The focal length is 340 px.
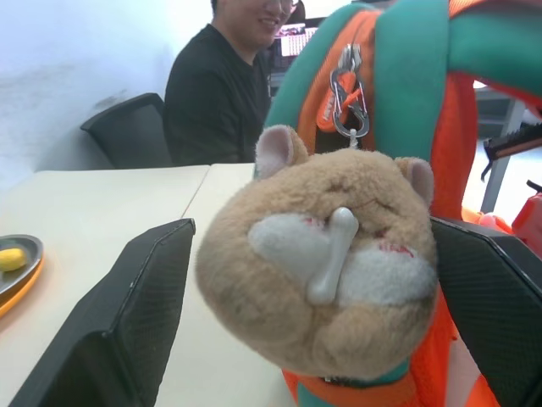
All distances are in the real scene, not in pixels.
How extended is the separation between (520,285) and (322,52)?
125mm

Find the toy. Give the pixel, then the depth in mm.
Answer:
[326, 255], 81 mm

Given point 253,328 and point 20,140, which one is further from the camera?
point 20,140

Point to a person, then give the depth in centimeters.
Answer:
(216, 94), 83.5 centimeters

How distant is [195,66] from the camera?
0.815m

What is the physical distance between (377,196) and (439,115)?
61mm

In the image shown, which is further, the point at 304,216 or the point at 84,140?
the point at 84,140

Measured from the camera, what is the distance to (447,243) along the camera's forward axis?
84 millimetres

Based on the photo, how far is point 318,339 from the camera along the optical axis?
8.4 cm

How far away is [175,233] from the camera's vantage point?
8.7 centimetres

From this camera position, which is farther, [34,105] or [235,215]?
[34,105]

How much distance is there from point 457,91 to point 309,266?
94 millimetres

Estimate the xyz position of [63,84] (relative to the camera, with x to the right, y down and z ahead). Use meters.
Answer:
(-0.497, -0.290, 0.790)

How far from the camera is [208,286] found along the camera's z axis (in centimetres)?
8.6

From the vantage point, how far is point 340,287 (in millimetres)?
80

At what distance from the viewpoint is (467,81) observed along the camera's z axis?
12.5 cm

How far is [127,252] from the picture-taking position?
0.075 meters

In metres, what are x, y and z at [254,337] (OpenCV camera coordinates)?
(-0.004, 0.033, 0.084)

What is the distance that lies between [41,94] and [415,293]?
91.0cm
